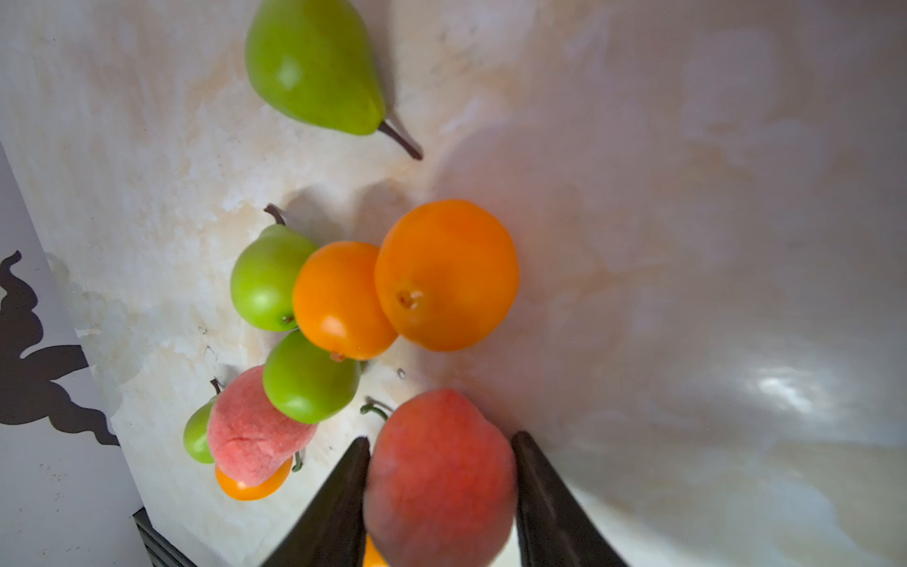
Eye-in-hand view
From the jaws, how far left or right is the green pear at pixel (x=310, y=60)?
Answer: left by 2.8 cm
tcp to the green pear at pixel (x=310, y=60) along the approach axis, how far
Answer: 2.2 cm
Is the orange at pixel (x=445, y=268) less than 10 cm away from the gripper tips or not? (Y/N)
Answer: Y
